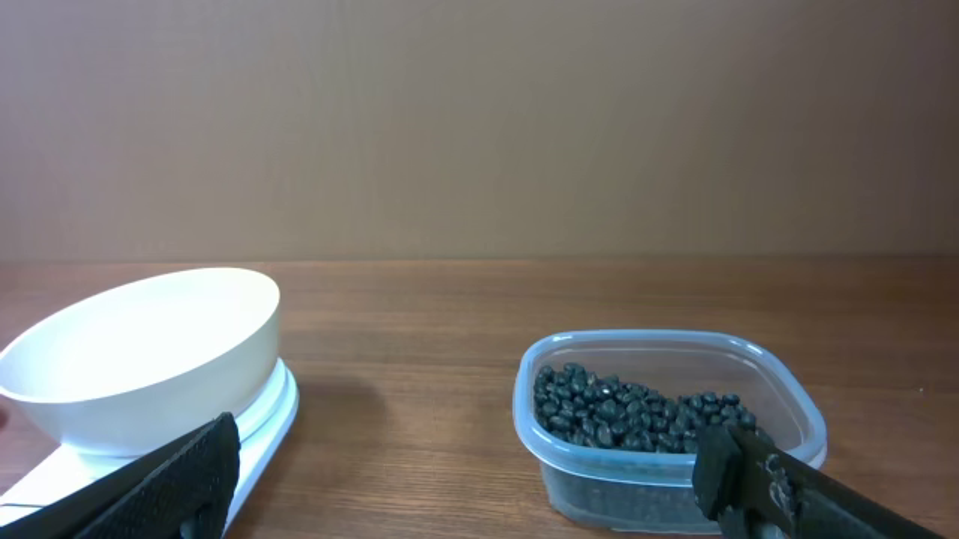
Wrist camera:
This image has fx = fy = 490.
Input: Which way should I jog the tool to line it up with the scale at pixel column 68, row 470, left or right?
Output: left
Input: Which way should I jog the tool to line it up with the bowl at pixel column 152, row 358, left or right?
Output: left
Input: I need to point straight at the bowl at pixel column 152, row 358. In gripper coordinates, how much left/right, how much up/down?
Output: 0.248 metres to the left / 0.144 metres down
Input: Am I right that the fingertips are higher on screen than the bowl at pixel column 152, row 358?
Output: no
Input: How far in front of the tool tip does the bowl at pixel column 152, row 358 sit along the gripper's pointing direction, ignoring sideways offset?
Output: 0.232 metres
